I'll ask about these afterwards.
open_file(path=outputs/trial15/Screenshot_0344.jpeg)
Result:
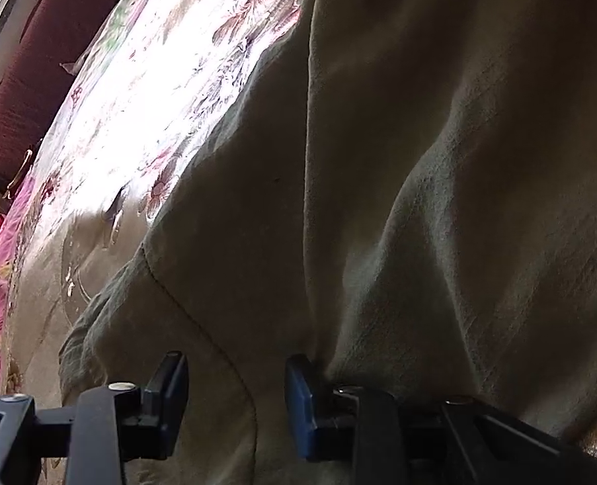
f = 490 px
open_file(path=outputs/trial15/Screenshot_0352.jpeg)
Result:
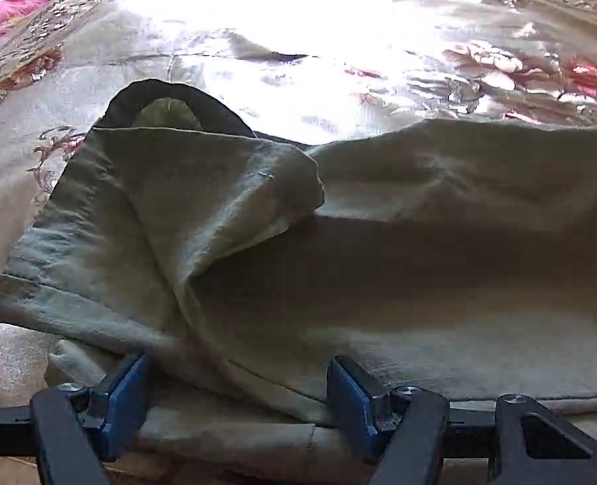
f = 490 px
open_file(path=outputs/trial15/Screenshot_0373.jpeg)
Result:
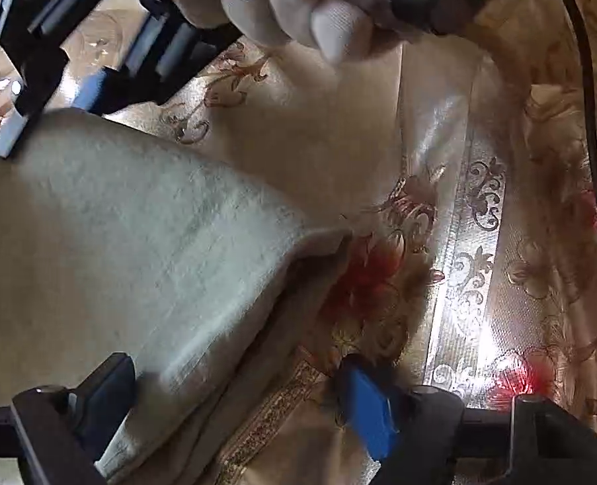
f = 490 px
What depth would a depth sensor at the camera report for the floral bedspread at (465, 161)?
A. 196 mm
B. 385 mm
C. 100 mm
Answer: A.
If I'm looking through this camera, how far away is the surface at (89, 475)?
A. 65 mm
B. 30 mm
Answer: A.
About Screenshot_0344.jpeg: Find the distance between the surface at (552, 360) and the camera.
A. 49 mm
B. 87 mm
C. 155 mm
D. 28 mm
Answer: B.
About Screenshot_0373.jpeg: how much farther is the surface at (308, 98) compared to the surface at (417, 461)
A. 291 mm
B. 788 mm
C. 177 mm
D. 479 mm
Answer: C.
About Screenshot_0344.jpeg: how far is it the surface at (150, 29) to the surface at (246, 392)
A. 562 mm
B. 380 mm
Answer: A.
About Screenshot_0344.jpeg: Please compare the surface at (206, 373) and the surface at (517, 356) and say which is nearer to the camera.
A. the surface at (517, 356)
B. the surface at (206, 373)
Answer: A.
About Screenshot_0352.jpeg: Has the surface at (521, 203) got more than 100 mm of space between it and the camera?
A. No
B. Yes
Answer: B.
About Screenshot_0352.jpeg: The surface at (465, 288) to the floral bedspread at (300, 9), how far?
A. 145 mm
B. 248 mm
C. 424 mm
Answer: C.
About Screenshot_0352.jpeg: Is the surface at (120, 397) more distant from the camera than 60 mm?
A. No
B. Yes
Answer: B.
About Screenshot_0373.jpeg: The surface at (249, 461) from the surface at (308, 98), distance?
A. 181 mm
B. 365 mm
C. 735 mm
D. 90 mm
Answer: A.
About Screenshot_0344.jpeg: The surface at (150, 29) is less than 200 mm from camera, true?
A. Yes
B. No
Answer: B.
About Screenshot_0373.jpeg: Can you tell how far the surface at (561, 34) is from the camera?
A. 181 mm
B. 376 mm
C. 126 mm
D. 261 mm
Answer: D.
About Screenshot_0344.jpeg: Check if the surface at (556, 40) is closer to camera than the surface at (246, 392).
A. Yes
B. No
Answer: A.
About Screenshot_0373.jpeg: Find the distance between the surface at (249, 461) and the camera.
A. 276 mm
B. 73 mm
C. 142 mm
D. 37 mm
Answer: C.
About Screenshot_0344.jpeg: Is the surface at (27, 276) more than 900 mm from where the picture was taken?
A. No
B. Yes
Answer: A.
